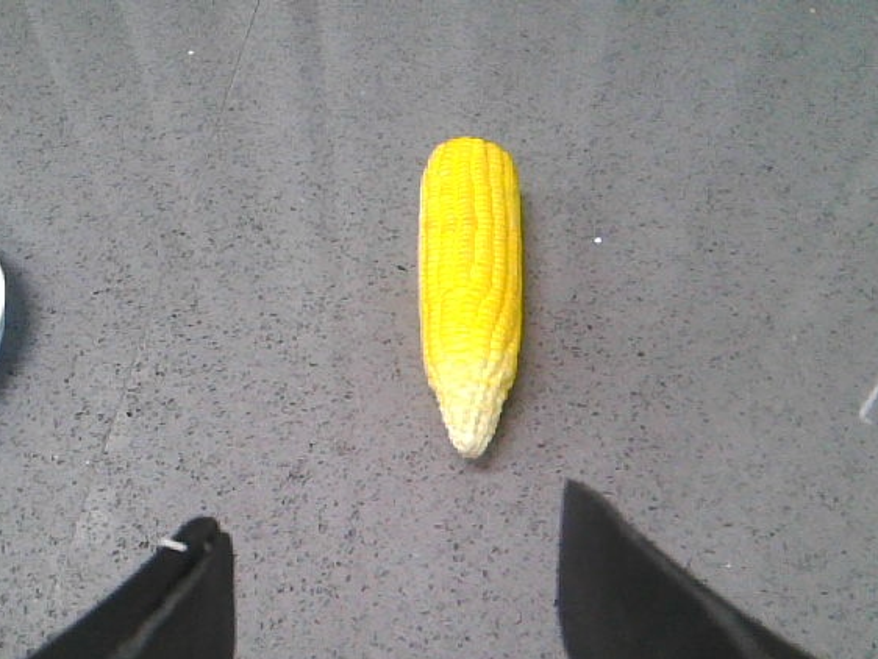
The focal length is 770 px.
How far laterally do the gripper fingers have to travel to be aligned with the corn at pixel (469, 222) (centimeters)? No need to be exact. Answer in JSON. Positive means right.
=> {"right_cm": 3}
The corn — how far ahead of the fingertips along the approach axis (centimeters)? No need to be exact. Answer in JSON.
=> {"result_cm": 25}
